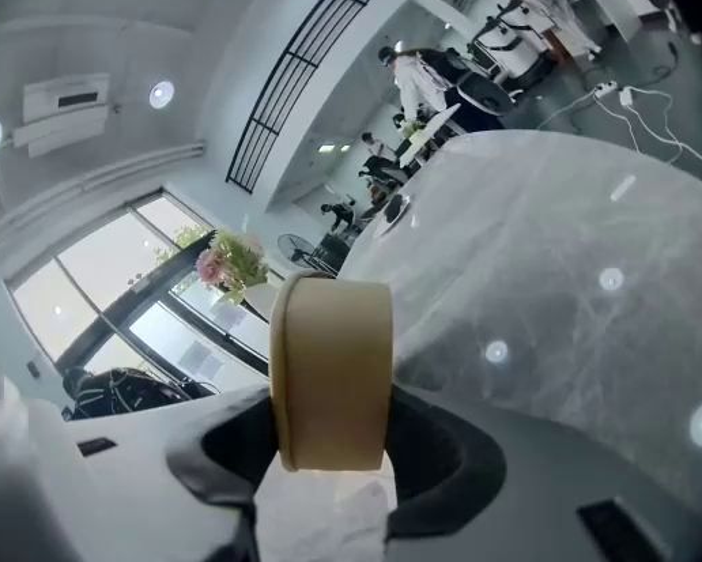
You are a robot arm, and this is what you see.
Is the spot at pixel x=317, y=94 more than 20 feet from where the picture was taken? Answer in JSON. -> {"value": false}
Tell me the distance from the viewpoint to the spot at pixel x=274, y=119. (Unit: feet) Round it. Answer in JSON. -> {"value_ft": 11}
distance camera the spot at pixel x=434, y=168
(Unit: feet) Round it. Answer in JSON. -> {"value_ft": 2}
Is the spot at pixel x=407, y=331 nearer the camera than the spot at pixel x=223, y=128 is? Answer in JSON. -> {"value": true}
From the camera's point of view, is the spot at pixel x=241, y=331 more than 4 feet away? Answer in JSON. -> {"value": true}
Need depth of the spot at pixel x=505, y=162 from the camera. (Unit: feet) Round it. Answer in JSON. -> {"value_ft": 1}
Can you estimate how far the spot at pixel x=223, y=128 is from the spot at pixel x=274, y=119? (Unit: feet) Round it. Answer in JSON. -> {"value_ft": 4}
